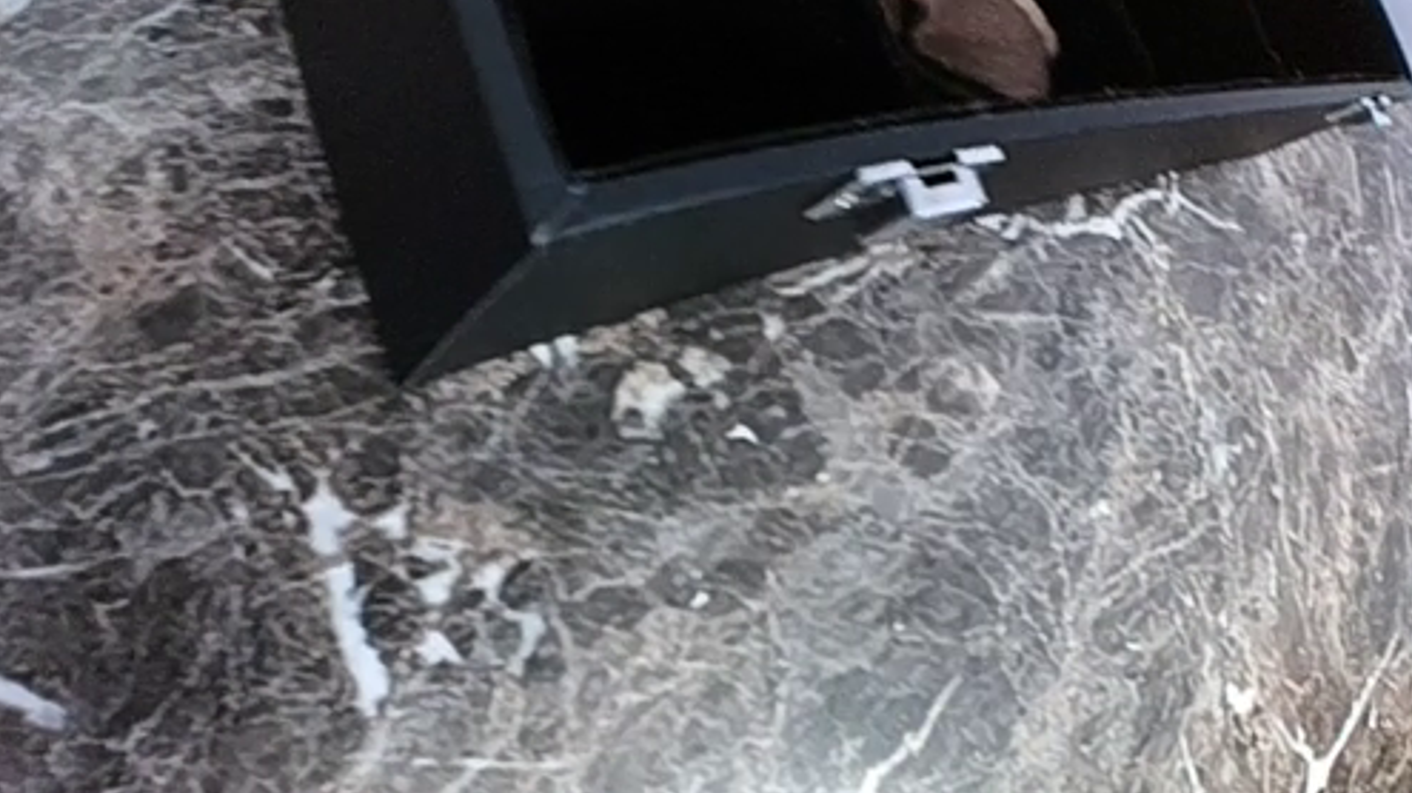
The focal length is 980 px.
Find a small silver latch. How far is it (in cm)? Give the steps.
Pixel: (937, 192)
Edges: (806, 213), (983, 184)
Size in pixels = sqrt((983 - 806)**2 + (213 - 184)**2) = 179 px
True size ~ 2.7 cm
Distance from the camera = focal length * true size / size in pixels = 980 * 2.7 / 179 = 14.8 cm
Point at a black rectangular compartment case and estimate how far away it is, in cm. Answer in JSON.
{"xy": [614, 89], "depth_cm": 18.7}
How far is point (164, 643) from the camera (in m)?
0.14
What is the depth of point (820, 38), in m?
0.17
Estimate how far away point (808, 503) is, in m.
0.21
